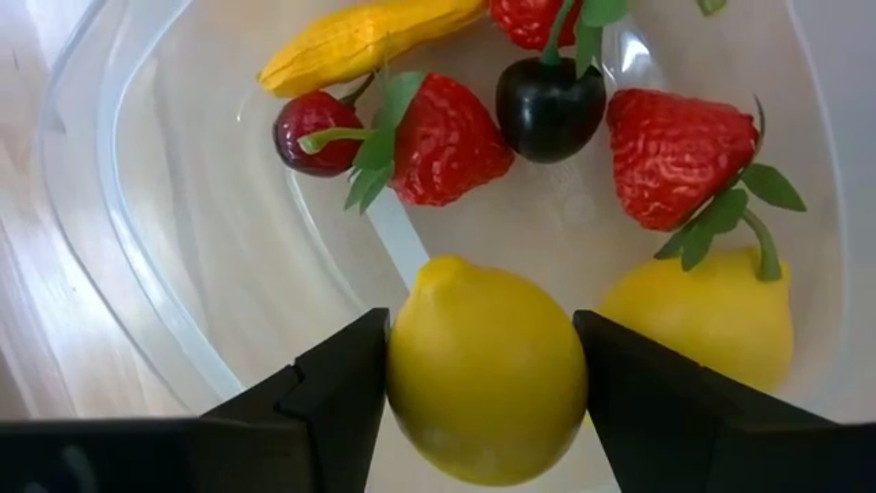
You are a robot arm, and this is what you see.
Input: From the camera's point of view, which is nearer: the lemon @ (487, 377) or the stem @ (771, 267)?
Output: The lemon @ (487, 377) and the stem @ (771, 267) differ in depth, and the closer of them is the lemon.
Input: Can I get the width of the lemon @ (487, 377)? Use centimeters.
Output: For the lemon @ (487, 377), the width is 4 centimeters.
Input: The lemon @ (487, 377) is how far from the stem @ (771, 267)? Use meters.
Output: The direct distance between the stem @ (771, 267) and the lemon @ (487, 377) works out to 0.08 meters.
